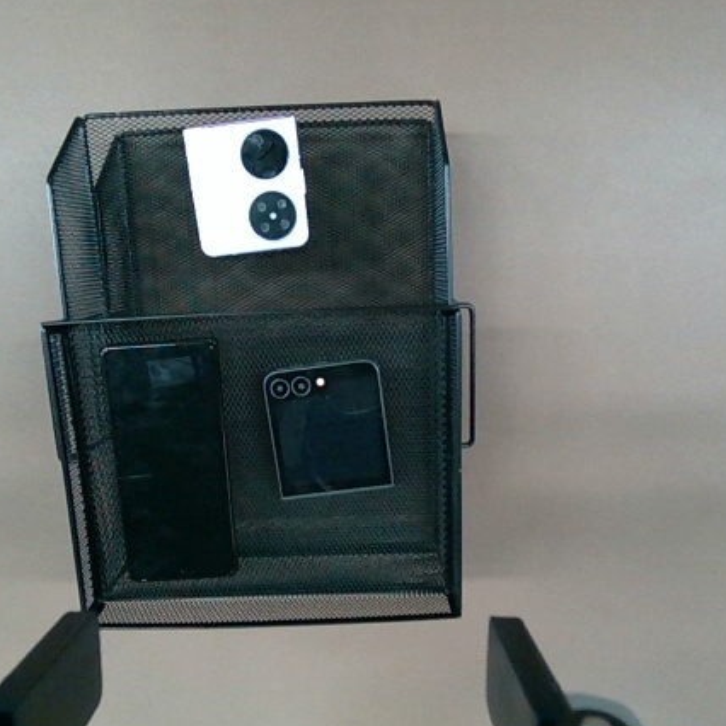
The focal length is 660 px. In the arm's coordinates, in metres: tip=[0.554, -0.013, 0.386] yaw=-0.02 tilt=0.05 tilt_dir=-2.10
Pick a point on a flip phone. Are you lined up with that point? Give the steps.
Flip phone: pixel (331, 428)
Going straight down, the gripper lands at: (332, 425)
Error right in the picture ≈ -0.001 m
Error up in the picture ≈ -0.002 m
Picture right, in the arm's axes = (cos(yaw), sin(yaw)) = (cos(-0.02), sin(-0.02)) = (1.000, -0.020)
Picture up, in the arm's axes = (-sin(yaw), cos(yaw)) = (0.020, 1.000)
Move = error right * picture right + error up * picture up = -0.001 * (1.000, -0.020) + (-0.002) * (0.020, 1.000) = (-0.001, -0.002) m
Target = tip + move = (0.554, -0.013) + (-0.001, -0.002) = (0.553, -0.015) m
Distance to move = sqrt((-0.001)^2 + (-0.002)^2) = 0.002 m
Lined up (within 0.02 m)? 0.002 < 0.02, so yes
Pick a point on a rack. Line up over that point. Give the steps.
Rack: pixel (382, 237)
Going straight down, the gripper lands at: (332, 425)
Error right in the picture ≈ 0.037 m
Error up in the picture ≈ 0.121 m
Picture right, in the arm's axes = (cos(yaw), sin(yaw)) = (cos(-0.02), sin(-0.02)) = (1.000, -0.020)
Picture up, in the arm's axes = (-sin(yaw), cos(yaw)) = (0.020, 1.000)
Move = error right * picture right + error up * picture up = 0.037 * (1.000, -0.020) + 0.121 * (0.020, 1.000) = (0.039, 0.120) m
Target = tip + move = (0.554, -0.013) + (0.039, 0.120) = (0.593, 0.107) m
Distance to move = sqrt(0.039^2 + 0.120^2) = 0.126 m
Lined up already (within 0.02 m)? 0.126 >= 0.02, so no
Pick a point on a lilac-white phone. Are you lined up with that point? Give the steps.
Lilac-white phone: pixel (247, 186)
Going straight down, the gripper lands at: (332, 425)
Error right in the picture ≈ -0.055 m
Error up in the picture ≈ 0.150 m
Picture right, in the arm's axes = (cos(yaw), sin(yaw)) = (cos(-0.02), sin(-0.02)) = (1.000, -0.020)
Picture up, in the arm's axes = (-sin(yaw), cos(yaw)) = (0.020, 1.000)
Move = error right * picture right + error up * picture up = -0.055 * (1.000, -0.020) + 0.150 * (0.020, 1.000) = (-0.052, 0.151) m
Target = tip + move = (0.554, -0.013) + (-0.052, 0.151) = (0.502, 0.138) m
Distance to move = sqrt((-0.052)^2 + 0.151^2) = 0.160 m
Lined up (within 0.02 m)? 0.160 >= 0.02, so no
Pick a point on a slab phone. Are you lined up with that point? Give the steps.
Slab phone: pixel (167, 459)
Going straight down, the gripper lands at: (332, 425)
Error right in the picture ≈ -0.107 m
Error up in the picture ≈ -0.023 m
Picture right, in the arm's axes = (cos(yaw), sin(yaw)) = (cos(-0.02), sin(-0.02)) = (1.000, -0.020)
Picture up, in the arm's axes = (-sin(yaw), cos(yaw)) = (0.020, 1.000)
Move = error right * picture right + error up * picture up = -0.107 * (1.000, -0.020) + (-0.023) * (0.020, 1.000) = (-0.107, -0.021) m
Target = tip + move = (0.554, -0.013) + (-0.107, -0.021) = (0.447, -0.034) m
Distance to move = sqrt((-0.107)^2 + (-0.021)^2) = 0.109 m
Lined up (within 0.02 m)? 0.109 >= 0.02, so no
